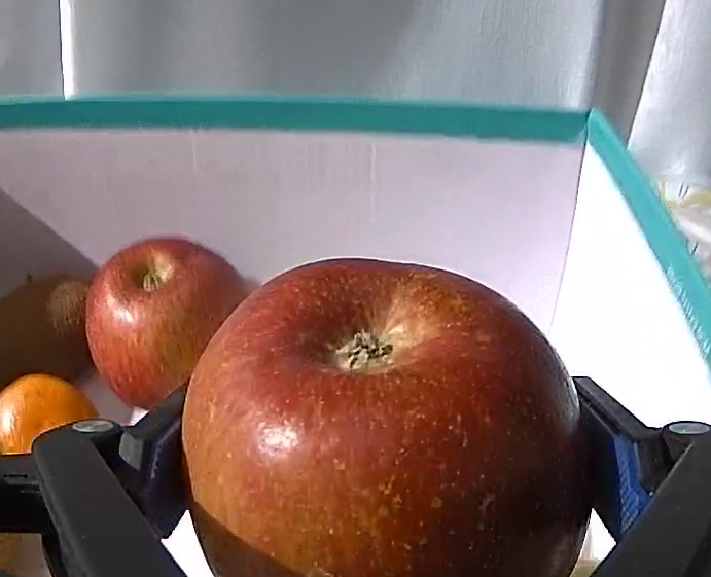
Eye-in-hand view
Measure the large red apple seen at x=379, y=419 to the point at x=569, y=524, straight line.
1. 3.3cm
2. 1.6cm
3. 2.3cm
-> 1
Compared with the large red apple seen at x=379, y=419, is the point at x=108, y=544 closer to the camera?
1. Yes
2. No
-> 1
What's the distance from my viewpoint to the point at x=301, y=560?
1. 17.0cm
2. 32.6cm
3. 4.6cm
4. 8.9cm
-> 4
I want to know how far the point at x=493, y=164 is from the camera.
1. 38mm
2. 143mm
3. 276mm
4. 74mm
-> 3
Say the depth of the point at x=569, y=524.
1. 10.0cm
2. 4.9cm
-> 1
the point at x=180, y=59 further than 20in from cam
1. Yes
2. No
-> 2
